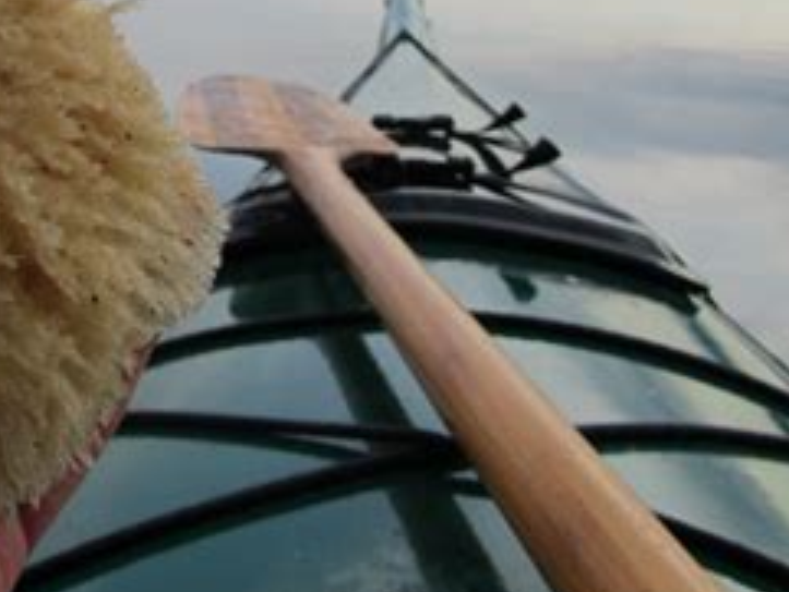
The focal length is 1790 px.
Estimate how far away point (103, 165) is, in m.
0.647
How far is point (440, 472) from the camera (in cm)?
92.2
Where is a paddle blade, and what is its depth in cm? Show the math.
Pixel: (273, 119)
Edge pixels: (181, 106), (394, 145)
Apparent size = √((394 - 181)² + (145 - 106)²) = 217 px
Physical size ≈ 17.0 cm
Distance = focal length × physical size / apparent size = 1790 × 17.0 / 217 = 140.2 cm
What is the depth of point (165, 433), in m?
0.968
